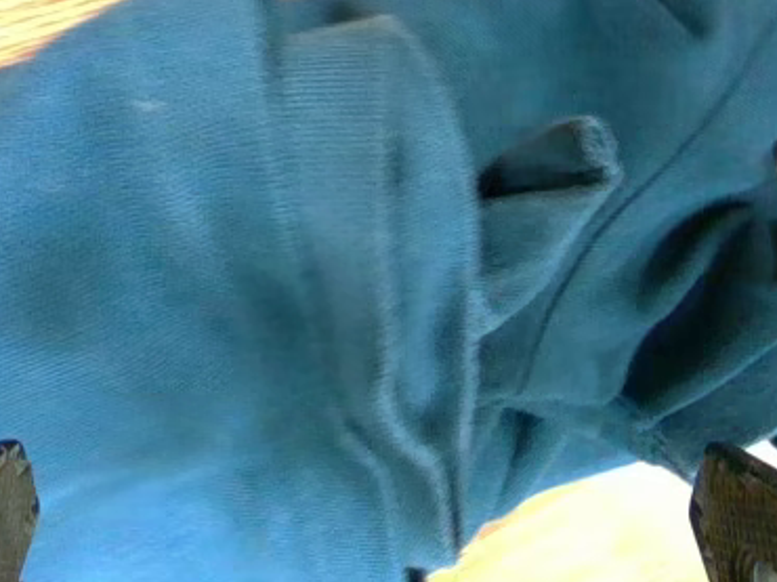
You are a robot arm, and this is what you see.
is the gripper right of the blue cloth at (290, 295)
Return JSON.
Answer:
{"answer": true}
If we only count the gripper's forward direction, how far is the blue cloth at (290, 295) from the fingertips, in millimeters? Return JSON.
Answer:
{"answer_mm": 52}
